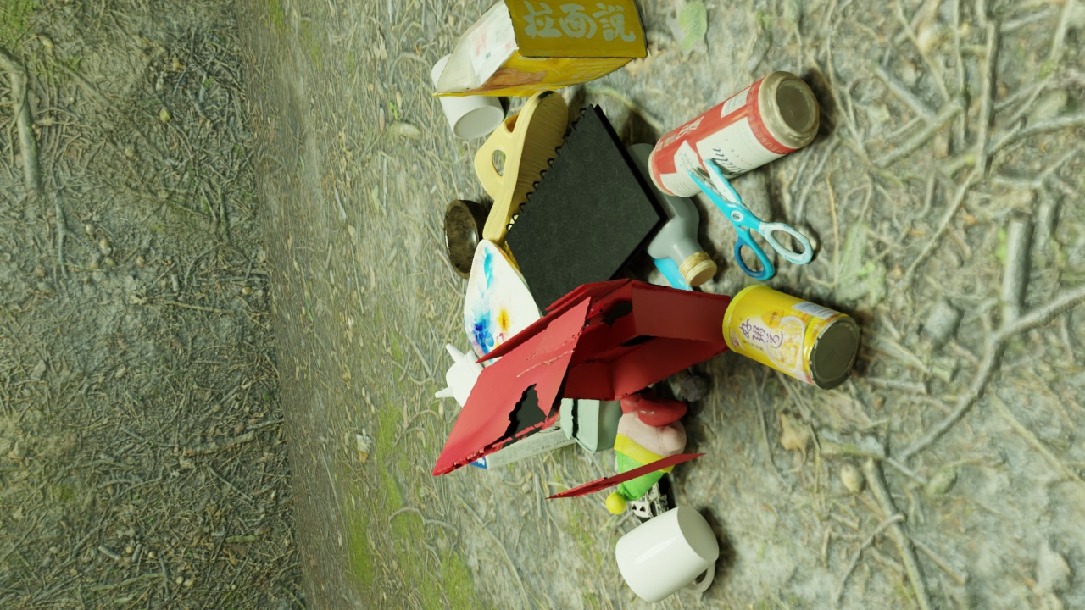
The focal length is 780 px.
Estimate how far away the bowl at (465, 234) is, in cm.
119.3
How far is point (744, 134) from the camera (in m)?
0.674
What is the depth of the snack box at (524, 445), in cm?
108.0
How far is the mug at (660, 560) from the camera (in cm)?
87.3
